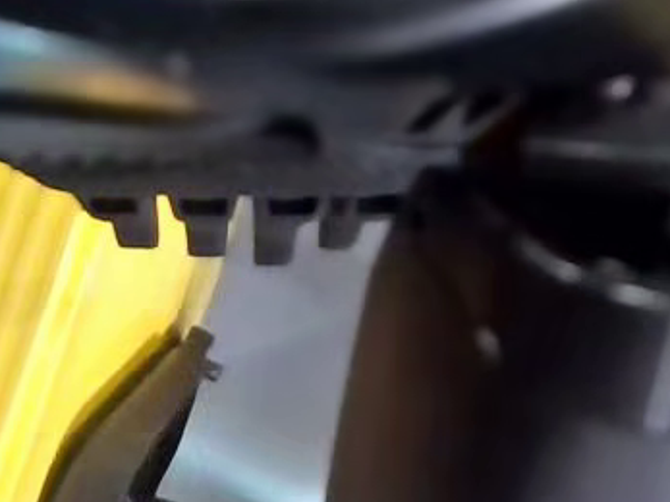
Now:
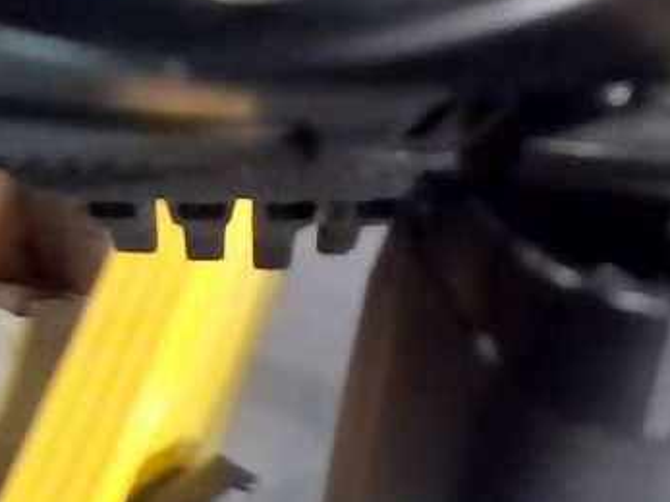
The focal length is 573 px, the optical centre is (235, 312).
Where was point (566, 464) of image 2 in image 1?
on the gripper
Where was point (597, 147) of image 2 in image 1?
moved
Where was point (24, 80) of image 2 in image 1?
on the gripper
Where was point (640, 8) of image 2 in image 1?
on the gripper
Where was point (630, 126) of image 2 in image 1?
moved
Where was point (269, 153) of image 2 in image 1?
on the gripper
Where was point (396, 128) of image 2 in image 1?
on the gripper
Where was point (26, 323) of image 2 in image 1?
out of view
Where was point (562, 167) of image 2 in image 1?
on the gripper
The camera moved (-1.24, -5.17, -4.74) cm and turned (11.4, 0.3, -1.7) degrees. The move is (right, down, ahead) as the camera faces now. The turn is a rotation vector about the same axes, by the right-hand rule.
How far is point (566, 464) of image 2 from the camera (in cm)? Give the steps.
Match in image 1: it moves with the camera, so can't triangulate
Depth ~ 4.3 cm
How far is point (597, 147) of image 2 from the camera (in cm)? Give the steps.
Match in image 1: it moved, so can't triangulate
Depth ~ 4.8 cm
